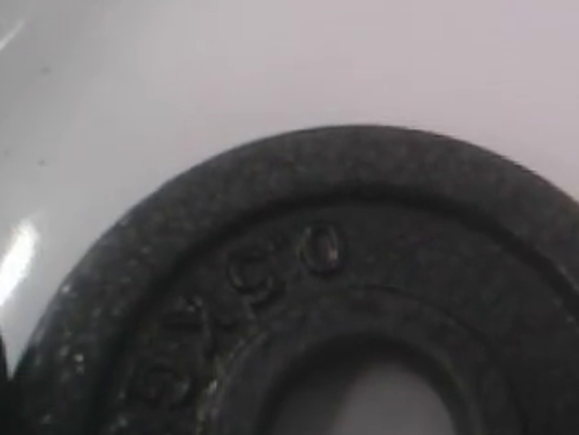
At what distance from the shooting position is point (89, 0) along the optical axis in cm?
15.5

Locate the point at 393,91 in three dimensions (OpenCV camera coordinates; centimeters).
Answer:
(1.6, -2.0, 14.4)

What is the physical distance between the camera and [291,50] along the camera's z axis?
0.148m

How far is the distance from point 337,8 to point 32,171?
55 mm

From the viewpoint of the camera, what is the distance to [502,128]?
140 millimetres

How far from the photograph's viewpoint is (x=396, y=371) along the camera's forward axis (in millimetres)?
113

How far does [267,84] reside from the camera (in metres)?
0.146

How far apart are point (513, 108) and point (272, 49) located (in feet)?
0.131

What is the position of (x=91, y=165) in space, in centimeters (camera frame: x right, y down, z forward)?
(-3.0, -0.8, 14.4)

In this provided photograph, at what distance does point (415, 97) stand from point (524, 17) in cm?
2.4

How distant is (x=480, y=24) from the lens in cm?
14.7

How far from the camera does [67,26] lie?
0.153 m

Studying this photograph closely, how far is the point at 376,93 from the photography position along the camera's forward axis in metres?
0.144

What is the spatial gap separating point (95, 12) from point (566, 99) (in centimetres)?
7.9

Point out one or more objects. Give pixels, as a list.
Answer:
- black plate [568,387]
